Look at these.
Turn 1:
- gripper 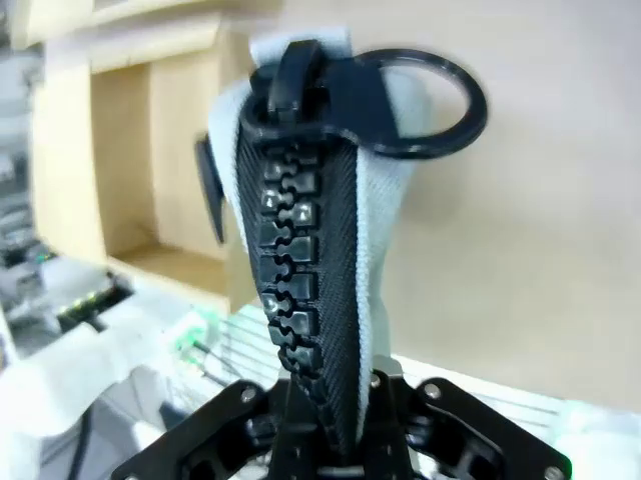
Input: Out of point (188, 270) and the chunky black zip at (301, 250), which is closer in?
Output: chunky black zip at (301, 250)
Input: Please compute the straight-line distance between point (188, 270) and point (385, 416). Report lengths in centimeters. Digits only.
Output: 31.2
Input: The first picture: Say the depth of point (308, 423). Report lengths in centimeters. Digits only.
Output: 8.5
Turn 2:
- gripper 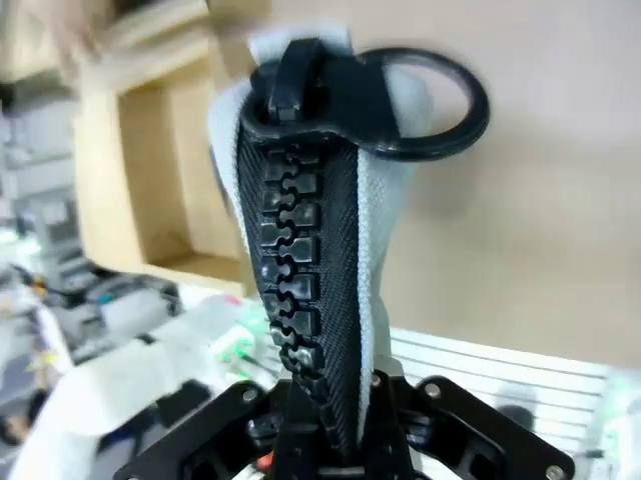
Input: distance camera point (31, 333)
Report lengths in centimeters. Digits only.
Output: 202.0
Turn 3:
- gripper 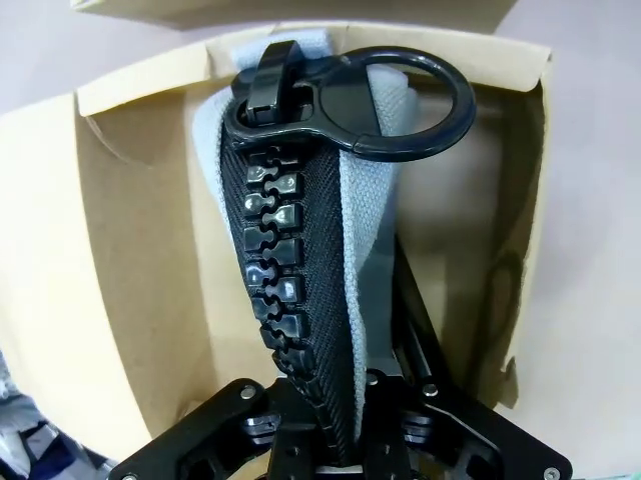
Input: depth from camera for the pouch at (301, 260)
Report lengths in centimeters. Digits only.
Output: 7.7
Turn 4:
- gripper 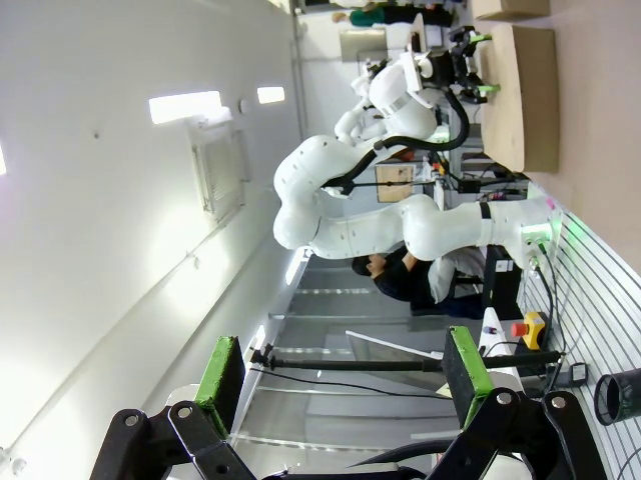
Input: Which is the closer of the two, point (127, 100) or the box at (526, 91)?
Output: box at (526, 91)
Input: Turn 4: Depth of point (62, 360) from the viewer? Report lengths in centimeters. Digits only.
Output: 144.3
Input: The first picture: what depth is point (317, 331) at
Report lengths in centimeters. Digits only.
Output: 8.0
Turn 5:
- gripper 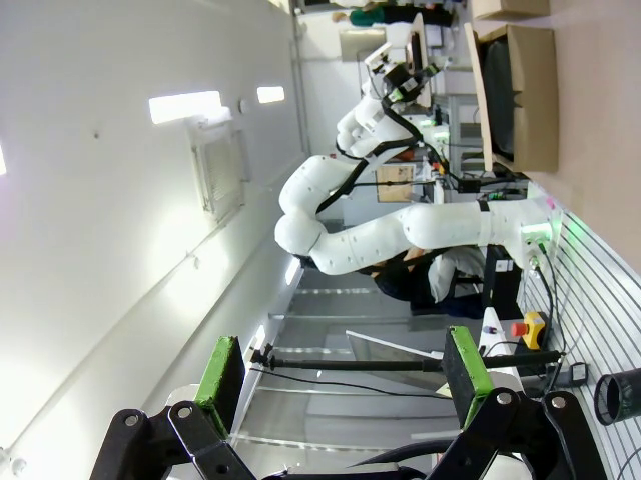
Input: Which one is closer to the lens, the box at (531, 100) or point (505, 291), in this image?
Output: box at (531, 100)
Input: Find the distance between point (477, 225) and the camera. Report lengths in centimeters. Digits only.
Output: 85.1
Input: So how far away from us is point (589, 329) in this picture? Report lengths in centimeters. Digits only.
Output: 60.1
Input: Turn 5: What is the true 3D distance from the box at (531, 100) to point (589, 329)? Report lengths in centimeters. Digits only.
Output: 48.1
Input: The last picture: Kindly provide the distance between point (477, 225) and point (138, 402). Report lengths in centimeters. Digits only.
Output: 213.8
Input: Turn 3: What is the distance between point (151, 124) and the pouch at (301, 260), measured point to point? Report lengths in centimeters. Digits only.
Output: 15.4
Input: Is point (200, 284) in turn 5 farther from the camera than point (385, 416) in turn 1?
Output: Yes.
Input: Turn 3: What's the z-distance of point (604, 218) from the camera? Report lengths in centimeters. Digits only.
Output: 15.8
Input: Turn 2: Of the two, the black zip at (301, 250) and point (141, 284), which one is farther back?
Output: point (141, 284)
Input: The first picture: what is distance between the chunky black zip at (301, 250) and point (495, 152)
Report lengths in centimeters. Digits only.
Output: 23.0
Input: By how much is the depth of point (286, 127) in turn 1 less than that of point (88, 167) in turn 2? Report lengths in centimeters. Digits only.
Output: 37.6
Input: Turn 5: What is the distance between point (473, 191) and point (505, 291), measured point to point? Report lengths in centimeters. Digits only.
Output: 71.3
